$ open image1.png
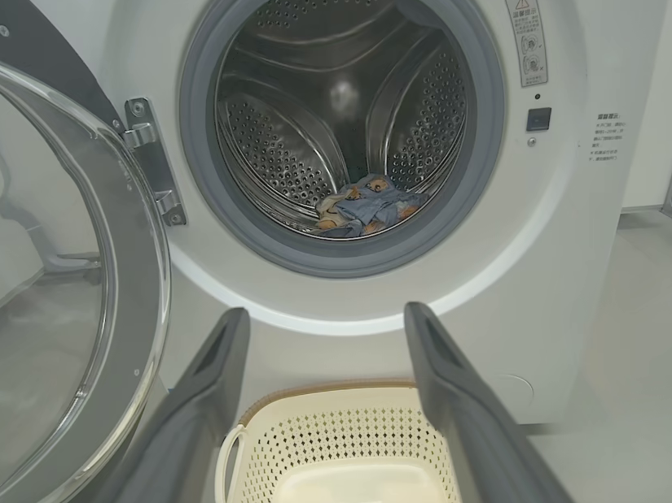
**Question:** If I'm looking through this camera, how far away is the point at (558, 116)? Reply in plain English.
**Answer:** The camera's distance to the point at (558, 116) comes out to 39.0cm.

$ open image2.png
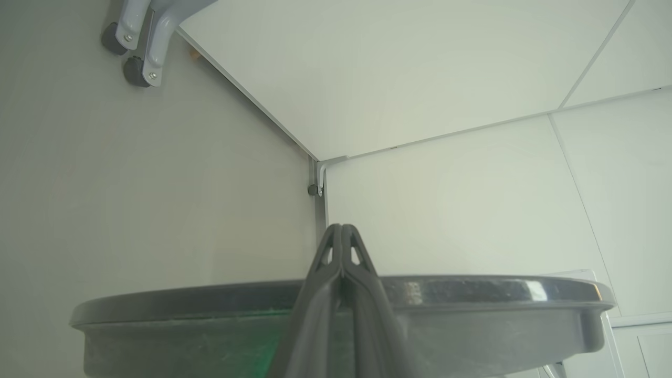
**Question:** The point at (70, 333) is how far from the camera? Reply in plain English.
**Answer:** The point at (70, 333) is at a depth of 37.9cm.

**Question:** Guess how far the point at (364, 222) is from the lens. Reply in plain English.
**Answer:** Seen from the camera, the point at (364, 222) lies at a depth of 105.8cm.

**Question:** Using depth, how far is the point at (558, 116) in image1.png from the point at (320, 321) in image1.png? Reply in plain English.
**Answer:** distance from the point at (558, 116) in image1.png to the point at (320, 321) in image1.png is roughly 34.1cm

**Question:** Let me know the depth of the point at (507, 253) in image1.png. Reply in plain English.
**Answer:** The camera depth at the point at (507, 253) in image1.png is 45.6cm.

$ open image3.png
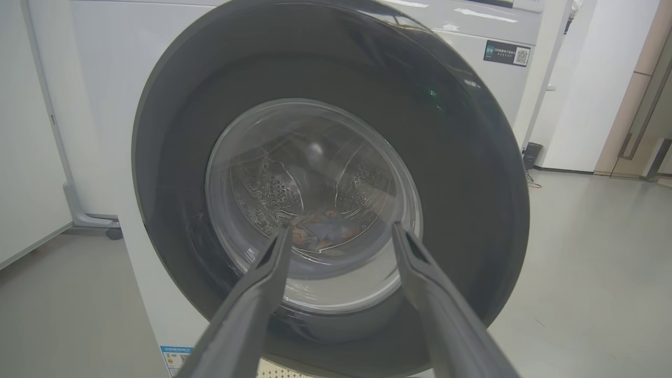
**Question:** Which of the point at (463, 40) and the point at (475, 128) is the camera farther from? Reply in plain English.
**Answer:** Given the point at (463, 40) and the point at (475, 128), the farther one from the lens is the point at (463, 40).

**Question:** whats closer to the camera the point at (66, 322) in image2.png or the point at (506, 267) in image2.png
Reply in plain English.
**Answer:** Between the point at (506, 267) in image2.png and the point at (66, 322) in image2.png, the nearer to the camera turns out to be the point at (66, 322) in image2.png.

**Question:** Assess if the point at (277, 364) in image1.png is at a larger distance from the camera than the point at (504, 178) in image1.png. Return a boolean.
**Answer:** True

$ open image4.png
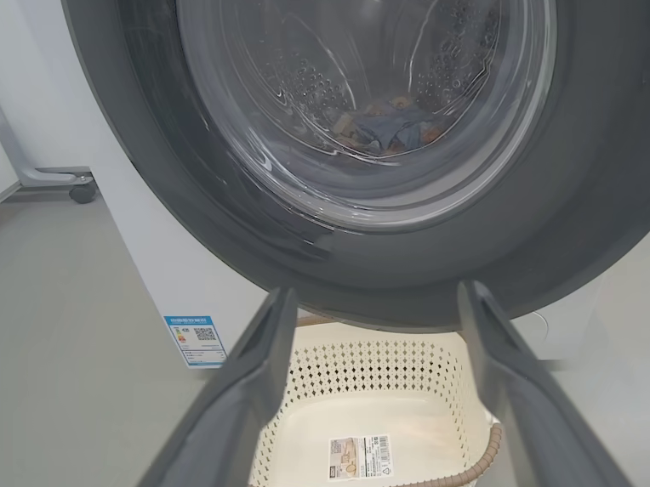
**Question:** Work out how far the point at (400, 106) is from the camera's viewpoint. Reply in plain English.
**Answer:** The camera's distance to the point at (400, 106) comes out to 40.3cm.

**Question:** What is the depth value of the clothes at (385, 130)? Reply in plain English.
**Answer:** The clothes at (385, 130) are at a depth of 41.2cm.

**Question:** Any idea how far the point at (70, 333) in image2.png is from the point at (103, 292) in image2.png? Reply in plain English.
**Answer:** The Euclidean distance from the point at (70, 333) in image2.png to the point at (103, 292) in image2.png measures 7.7cm.

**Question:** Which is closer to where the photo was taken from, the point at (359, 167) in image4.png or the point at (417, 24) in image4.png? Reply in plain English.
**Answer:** Between the point at (359, 167) in image4.png and the point at (417, 24) in image4.png, the one that comes first in depth is the point at (417, 24) in image4.png.

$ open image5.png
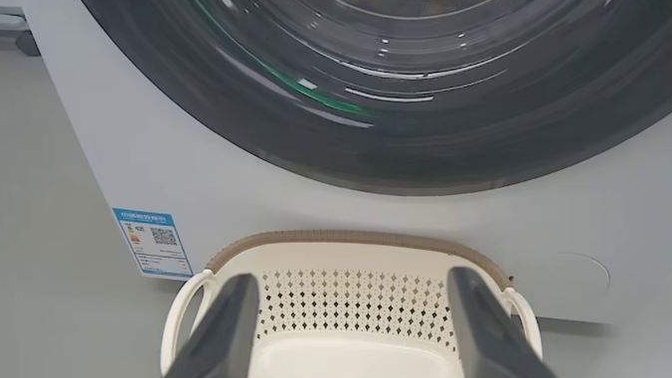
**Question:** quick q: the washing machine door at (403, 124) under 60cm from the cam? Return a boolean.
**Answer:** True

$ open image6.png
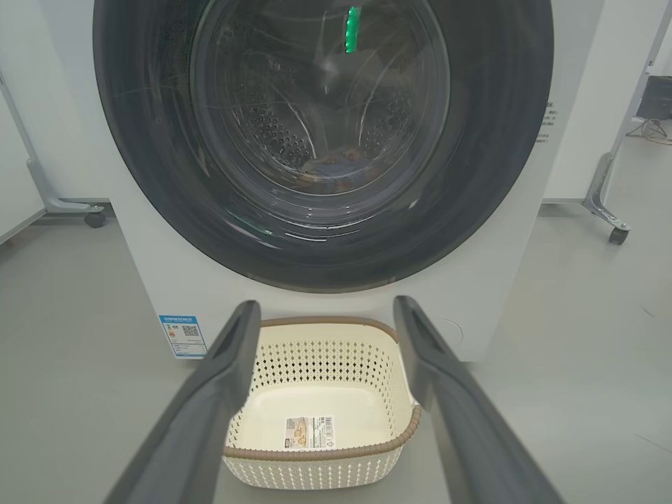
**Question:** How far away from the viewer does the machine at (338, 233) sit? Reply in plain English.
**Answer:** The depth of the machine at (338, 233) is 43.7cm.

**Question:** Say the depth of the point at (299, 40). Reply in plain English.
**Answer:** In camera coordinates, the point at (299, 40) has a depth of 38.2cm.

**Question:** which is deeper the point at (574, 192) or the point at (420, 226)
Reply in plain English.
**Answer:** Of the point at (574, 192) and the point at (420, 226), the one sitting further away is the point at (574, 192).

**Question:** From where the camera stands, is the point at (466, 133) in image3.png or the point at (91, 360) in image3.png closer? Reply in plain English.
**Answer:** The point at (466, 133) in image3.png and the point at (91, 360) in image3.png differ in depth, and the closer of them is the point at (466, 133) in image3.png.

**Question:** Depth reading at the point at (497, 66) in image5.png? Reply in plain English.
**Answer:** From the look of it, the point at (497, 66) in image5.png is 32.7cm from the camera.

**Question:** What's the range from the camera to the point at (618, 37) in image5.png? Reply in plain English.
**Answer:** The camera sees the point at (618, 37) in image5.png at a depth of 29.3cm.

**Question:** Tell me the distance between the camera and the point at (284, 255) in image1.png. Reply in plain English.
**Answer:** The camera depth at the point at (284, 255) in image1.png is 48.2cm.

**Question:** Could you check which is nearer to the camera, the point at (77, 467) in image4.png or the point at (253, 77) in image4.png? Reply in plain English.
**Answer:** For the point at (77, 467) in image4.png versus the point at (253, 77) in image4.png, closer to the camera is the point at (253, 77) in image4.png.

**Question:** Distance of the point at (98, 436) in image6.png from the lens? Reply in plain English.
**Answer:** The z-distance from the camera to the point at (98, 436) in image6.png is 46.1cm.

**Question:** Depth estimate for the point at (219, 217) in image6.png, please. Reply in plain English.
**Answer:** The range from the camera to the point at (219, 217) in image6.png is 40.8cm.

